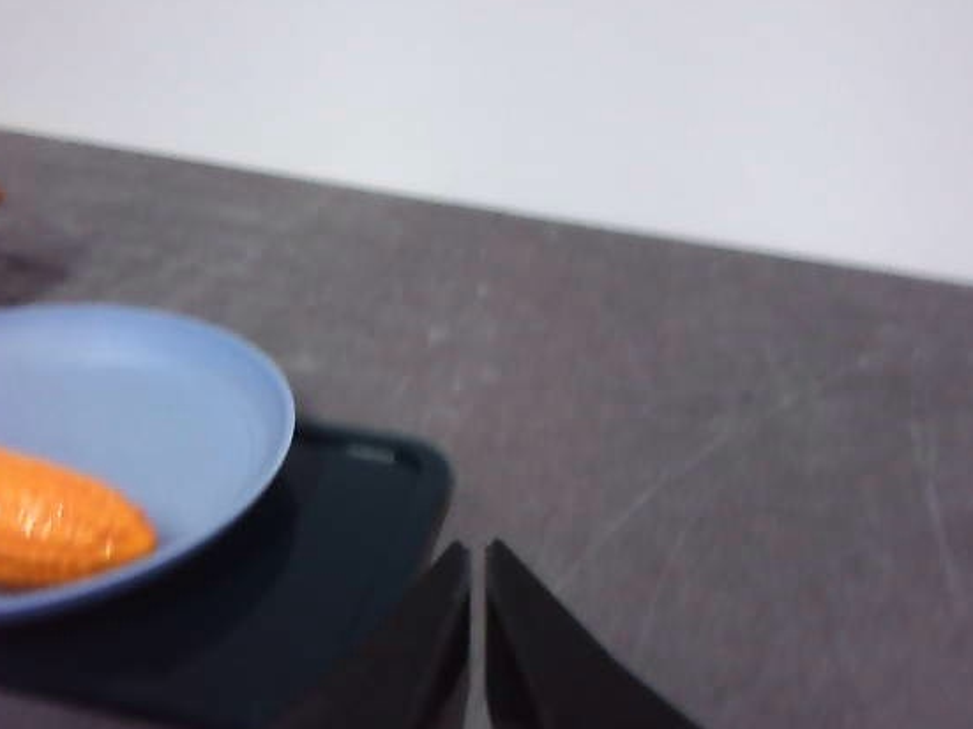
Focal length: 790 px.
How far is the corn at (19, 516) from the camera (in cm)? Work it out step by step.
True size: about 4.2 cm
Edge pixels: (6, 586), (31, 458)
Size in pixels = sqrt((31 - 6)^2 + (586 - 458)^2) = 130 px
Depth = focal length * true size / size in pixels = 790 * 4.2 / 130 = 25.5 cm
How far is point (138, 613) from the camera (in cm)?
27.2
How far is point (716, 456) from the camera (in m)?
0.405
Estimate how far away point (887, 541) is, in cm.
36.1
